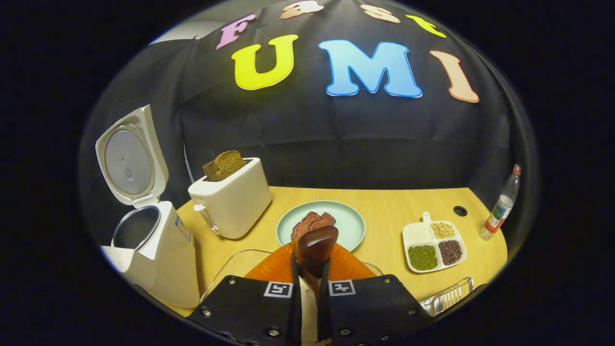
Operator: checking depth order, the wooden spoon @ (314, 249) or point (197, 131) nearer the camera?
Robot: wooden spoon @ (314, 249)
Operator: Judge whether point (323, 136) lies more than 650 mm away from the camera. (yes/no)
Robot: no
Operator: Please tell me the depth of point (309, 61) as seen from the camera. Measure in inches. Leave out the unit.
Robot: 16.3
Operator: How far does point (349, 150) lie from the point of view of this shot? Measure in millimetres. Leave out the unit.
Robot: 515
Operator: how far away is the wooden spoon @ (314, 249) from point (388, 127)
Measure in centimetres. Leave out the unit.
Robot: 50.0
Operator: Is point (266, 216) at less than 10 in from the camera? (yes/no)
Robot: no
